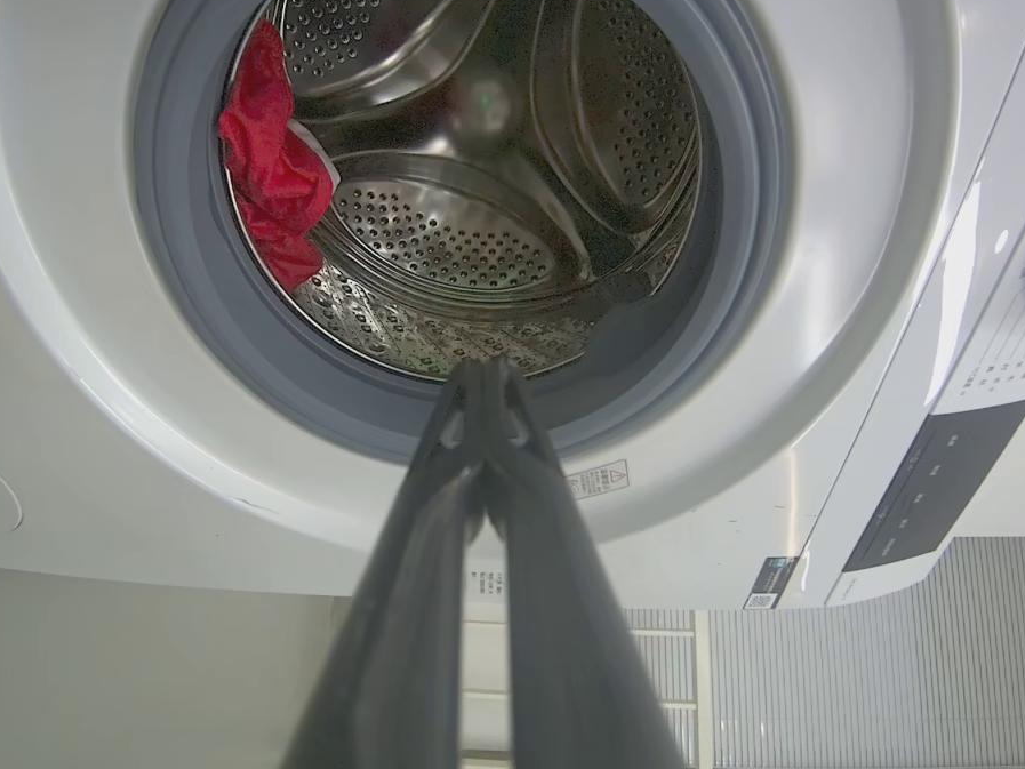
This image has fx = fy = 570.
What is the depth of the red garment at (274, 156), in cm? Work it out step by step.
Actual size: about 5.6 cm
Endpoints: (230, 172), (306, 145)
Size in the image = sqrt((306 - 230)^2 + (172 - 145)^2) = 81 px
Depth = focal length * actual size / size in the image = 570 * 5.6 / 81 = 39.4 cm
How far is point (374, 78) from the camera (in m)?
0.623
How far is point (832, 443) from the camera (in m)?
0.354
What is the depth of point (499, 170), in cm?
67.6
